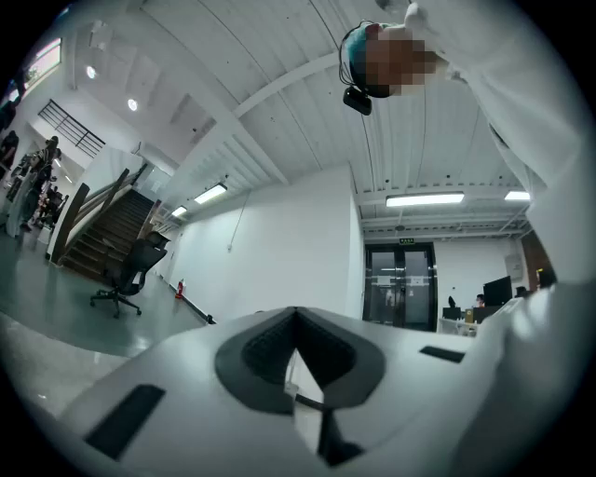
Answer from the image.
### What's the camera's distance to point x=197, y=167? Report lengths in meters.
2.199

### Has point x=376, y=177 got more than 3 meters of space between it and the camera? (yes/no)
No

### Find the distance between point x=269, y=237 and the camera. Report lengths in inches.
76.1

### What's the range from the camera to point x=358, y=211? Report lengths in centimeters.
257.2

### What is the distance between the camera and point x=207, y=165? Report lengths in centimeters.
216.7

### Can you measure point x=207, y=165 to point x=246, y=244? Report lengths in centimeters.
170.4

